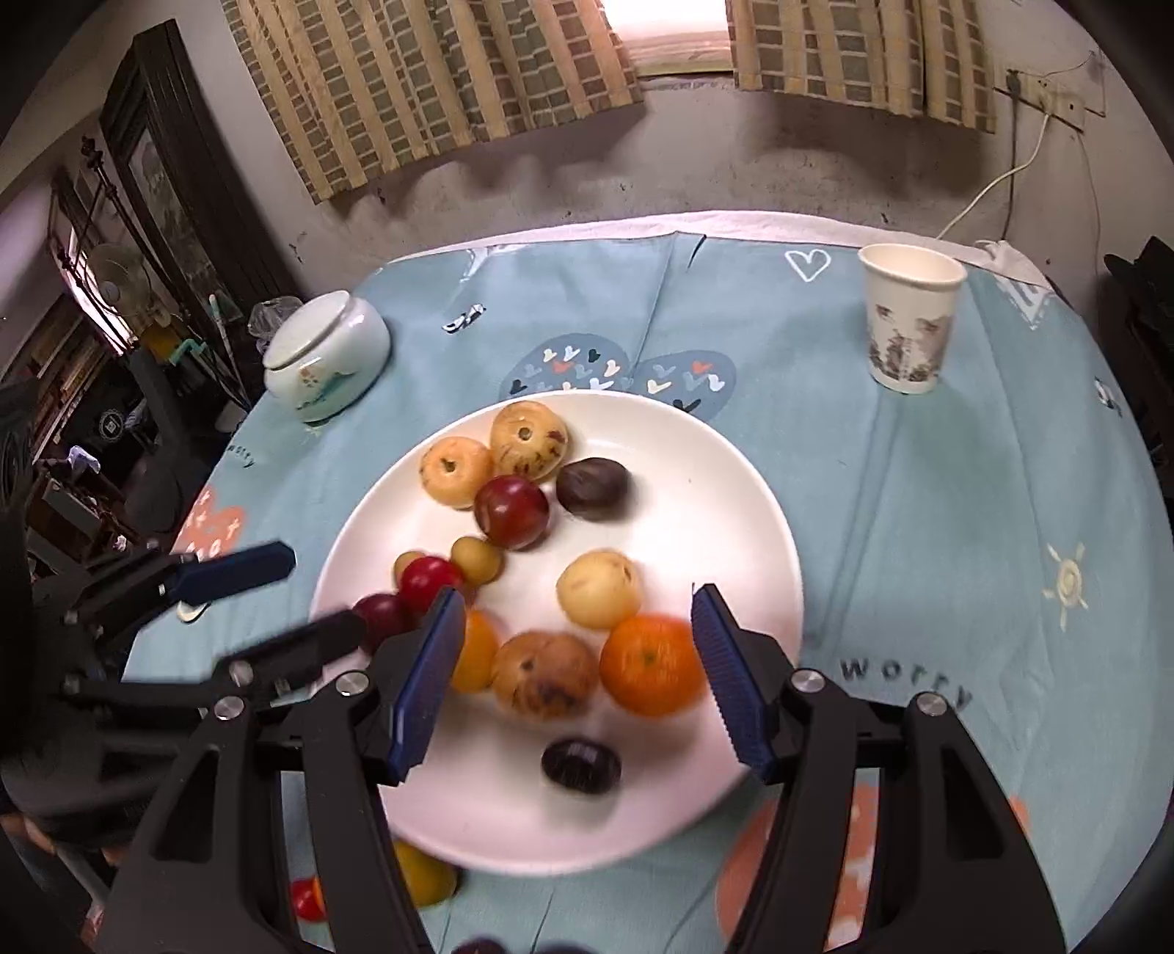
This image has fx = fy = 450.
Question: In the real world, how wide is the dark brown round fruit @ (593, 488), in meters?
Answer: 0.039 meters.

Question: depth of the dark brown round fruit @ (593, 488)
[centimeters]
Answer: 22.9 centimeters.

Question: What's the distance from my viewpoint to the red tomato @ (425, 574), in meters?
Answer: 0.206 meters.

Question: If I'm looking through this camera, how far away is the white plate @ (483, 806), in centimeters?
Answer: 16.2 centimeters.

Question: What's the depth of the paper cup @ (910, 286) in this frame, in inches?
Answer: 7.1 inches.

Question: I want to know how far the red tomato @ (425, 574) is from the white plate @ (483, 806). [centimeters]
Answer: 11.5 centimeters.

